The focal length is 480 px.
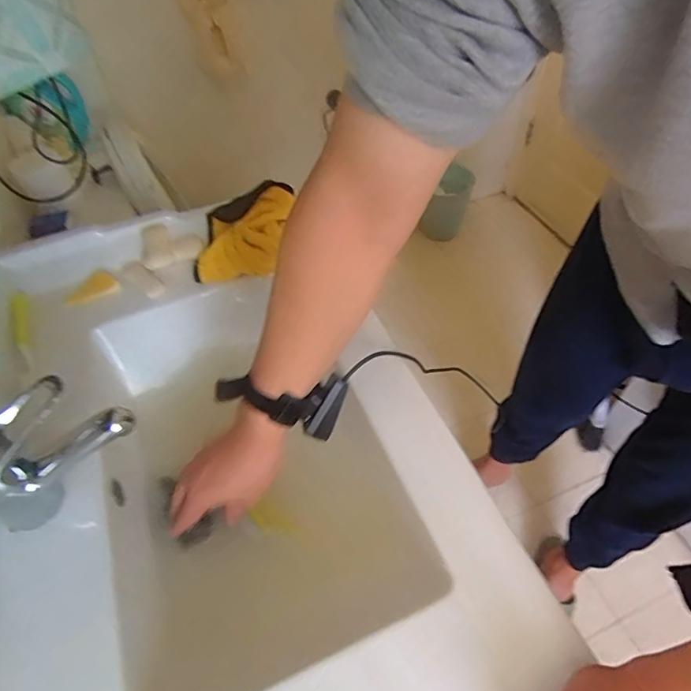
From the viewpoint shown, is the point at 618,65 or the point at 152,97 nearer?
the point at 618,65

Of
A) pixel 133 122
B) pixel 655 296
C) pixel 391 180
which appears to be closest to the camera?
pixel 391 180

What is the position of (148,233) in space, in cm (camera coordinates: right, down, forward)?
(-28.9, -16.5, 71.0)

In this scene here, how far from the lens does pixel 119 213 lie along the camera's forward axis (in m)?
1.070

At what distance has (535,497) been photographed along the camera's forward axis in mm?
1280

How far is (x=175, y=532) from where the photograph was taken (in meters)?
0.545

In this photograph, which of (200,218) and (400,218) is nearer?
(400,218)

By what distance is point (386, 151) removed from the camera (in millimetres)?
338

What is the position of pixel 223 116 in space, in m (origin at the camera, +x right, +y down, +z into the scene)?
(-0.337, -0.633, 1.342)

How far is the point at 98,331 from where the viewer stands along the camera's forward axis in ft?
2.121

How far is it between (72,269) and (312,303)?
47.6 centimetres

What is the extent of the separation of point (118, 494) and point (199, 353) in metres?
0.234

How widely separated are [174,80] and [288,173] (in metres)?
0.480

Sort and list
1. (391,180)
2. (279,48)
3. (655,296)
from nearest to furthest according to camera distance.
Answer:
(391,180)
(655,296)
(279,48)

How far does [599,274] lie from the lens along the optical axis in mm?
572

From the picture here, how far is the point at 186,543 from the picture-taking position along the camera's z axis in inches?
21.10

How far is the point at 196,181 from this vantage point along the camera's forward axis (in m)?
1.395

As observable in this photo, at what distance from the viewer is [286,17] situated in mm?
1460

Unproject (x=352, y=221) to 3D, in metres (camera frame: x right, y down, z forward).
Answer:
(0.005, -0.096, 0.371)

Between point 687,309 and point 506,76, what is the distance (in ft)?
1.038

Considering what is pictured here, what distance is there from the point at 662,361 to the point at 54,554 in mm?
700

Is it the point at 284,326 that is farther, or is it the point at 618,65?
the point at 284,326

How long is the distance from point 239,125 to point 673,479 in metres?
1.342
